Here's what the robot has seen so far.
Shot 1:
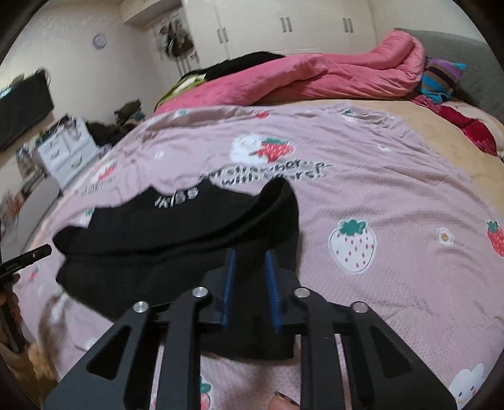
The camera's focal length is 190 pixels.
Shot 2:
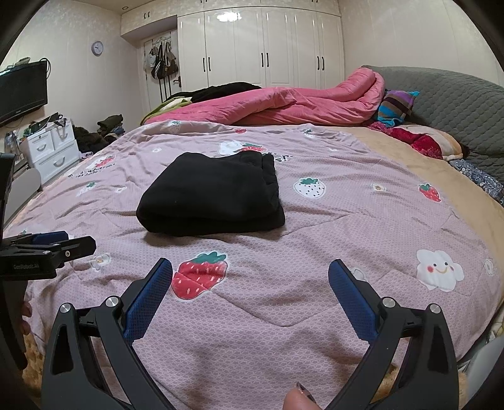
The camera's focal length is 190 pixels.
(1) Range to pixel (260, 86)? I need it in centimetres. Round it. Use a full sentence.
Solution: Seen from the camera, pixel (260, 86) lies at a depth of 231 cm.
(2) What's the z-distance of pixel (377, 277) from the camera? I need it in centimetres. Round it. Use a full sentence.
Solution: From where the picture was taken, pixel (377, 277) is about 15 cm away.
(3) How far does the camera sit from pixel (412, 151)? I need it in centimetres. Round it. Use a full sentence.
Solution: The picture puts pixel (412, 151) at a depth of 64 cm.
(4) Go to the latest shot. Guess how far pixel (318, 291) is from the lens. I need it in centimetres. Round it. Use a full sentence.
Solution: The distance between the lens and pixel (318, 291) is 15 cm.
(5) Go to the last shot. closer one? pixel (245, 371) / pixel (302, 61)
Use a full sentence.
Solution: Measured from the camera, the closer of pixel (245, 371) and pixel (302, 61) is pixel (245, 371).
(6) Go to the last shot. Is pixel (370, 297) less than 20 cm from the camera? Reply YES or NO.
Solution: YES.
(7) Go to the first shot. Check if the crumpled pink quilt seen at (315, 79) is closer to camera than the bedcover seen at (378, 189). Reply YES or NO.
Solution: NO.
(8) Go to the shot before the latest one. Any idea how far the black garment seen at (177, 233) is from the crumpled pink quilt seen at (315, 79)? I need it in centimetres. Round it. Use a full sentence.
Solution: In the real scene, the black garment seen at (177, 233) and the crumpled pink quilt seen at (315, 79) are separated by 87 cm, point to point.
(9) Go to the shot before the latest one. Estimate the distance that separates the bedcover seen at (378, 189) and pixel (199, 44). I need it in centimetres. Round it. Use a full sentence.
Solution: The vector from the bedcover seen at (378, 189) to pixel (199, 44) has a length of 273 cm.
